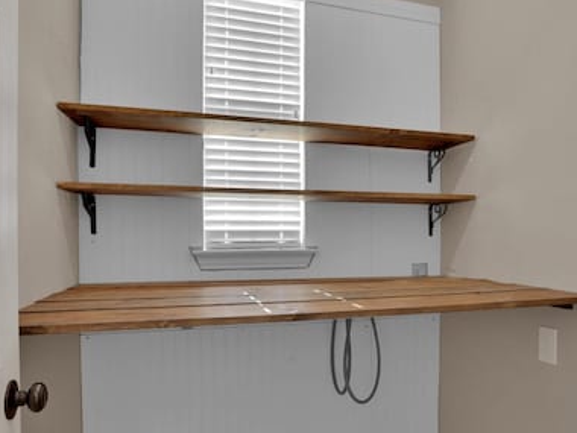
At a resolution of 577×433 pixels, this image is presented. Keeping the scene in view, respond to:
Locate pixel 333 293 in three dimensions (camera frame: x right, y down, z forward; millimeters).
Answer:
(169, 285, 1651)

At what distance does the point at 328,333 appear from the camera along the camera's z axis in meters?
2.12

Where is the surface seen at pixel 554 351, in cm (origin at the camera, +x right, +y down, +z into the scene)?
(97, 49, 153)

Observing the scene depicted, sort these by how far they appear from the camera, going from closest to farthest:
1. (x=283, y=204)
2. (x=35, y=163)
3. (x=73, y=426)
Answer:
(x=35, y=163)
(x=73, y=426)
(x=283, y=204)

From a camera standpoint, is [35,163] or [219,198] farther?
[219,198]

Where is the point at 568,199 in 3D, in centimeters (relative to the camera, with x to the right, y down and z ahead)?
(98, -6, 150)

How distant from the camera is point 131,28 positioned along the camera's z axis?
2.04m

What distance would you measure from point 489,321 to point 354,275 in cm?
65

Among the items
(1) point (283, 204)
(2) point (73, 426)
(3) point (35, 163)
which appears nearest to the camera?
(3) point (35, 163)

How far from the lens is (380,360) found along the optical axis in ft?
7.11

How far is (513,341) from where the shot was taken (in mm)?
1738

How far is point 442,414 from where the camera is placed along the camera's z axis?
218 cm

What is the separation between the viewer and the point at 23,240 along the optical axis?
4.30 feet

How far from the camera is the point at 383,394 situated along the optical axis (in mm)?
2170

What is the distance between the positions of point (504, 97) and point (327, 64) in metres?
0.83

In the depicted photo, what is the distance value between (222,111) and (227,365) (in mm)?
1111

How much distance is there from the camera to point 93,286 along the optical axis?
190cm

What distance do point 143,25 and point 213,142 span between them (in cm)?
54

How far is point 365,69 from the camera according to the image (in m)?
2.25

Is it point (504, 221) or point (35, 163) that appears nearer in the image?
point (35, 163)

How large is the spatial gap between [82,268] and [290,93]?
3.80 feet

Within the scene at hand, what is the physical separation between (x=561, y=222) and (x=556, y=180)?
6.1 inches

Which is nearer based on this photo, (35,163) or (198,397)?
(35,163)
